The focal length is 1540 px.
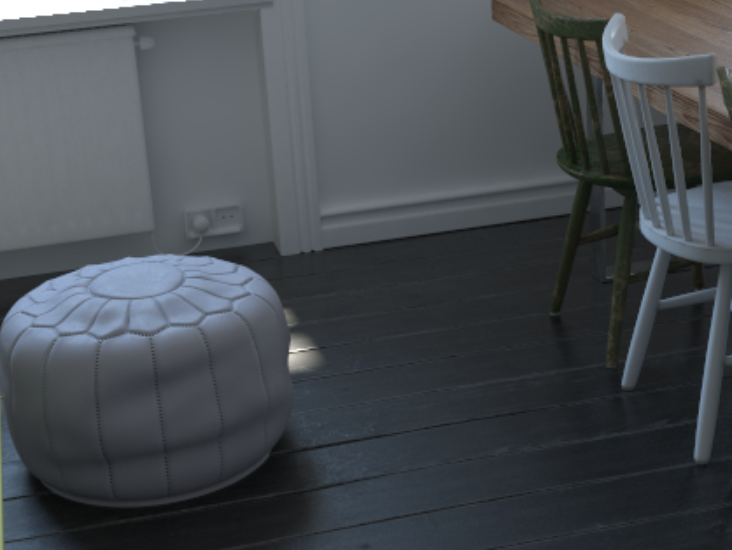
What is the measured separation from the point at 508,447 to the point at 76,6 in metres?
1.79

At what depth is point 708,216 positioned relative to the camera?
9.74ft

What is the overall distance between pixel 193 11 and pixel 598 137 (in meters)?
1.29

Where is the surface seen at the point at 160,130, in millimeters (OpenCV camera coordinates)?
(-587, -414, 4387)

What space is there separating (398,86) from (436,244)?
1.54 feet

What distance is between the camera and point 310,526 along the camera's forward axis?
2987 mm

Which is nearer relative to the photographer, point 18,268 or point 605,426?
point 605,426

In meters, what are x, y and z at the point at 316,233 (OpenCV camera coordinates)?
(-0.14, -0.12, 4.45)

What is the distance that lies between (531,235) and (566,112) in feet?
3.22

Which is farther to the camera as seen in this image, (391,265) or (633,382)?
(391,265)

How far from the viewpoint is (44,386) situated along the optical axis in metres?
3.01

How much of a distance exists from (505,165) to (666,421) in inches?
55.9

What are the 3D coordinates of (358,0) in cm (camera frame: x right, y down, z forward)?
(-2, -77, 428)

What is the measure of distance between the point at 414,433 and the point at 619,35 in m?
0.95

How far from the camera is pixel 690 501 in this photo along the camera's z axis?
2.97 metres

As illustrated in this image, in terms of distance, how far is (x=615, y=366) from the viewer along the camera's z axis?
3.57 m

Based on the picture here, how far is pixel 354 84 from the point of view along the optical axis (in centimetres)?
436

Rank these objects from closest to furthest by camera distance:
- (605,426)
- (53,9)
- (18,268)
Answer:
(605,426), (53,9), (18,268)

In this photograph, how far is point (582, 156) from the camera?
3517 millimetres

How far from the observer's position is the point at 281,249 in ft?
14.6

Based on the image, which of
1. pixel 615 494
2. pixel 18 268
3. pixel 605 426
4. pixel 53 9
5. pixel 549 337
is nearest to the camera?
pixel 615 494

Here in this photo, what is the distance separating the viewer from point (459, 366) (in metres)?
3.63

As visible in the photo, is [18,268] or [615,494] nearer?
[615,494]
